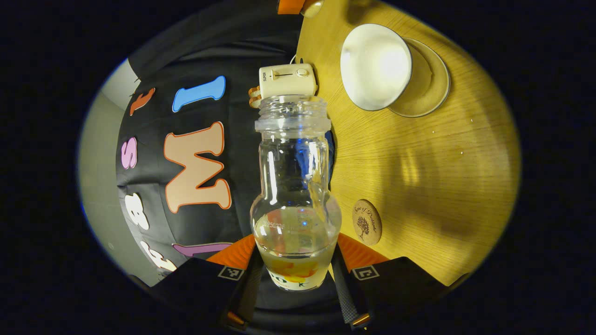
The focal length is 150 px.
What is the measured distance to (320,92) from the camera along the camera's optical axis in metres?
0.328

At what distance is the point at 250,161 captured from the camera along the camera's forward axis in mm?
482

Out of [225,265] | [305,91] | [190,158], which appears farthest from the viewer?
[190,158]

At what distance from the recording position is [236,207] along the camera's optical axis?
47.4 centimetres

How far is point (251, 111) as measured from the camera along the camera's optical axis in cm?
47.6

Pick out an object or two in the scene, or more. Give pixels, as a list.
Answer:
- clear plastic water bottle (294, 186)
- white teacup (375, 66)

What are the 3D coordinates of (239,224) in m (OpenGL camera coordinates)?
(-0.207, -0.217, -0.477)

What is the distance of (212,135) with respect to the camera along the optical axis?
0.449m

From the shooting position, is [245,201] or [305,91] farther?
[245,201]

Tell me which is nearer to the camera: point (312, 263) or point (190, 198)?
point (312, 263)

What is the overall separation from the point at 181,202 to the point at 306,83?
612 mm

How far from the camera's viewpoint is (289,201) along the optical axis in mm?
76

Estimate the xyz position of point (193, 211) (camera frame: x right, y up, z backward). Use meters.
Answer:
(-0.388, -0.170, -0.440)

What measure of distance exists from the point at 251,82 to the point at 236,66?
0.127 m

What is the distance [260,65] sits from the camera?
453 millimetres

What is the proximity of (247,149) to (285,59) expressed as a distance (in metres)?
0.477

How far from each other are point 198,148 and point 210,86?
305 millimetres

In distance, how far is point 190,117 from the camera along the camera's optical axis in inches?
17.15
